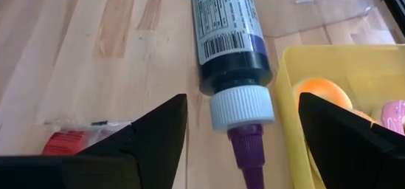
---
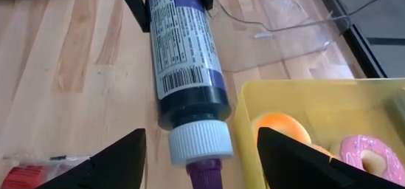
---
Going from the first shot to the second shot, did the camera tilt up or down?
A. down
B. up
B.
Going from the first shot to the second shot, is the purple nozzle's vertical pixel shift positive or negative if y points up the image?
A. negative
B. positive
A.
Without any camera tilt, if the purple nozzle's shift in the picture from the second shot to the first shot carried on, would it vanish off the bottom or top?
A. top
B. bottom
A.
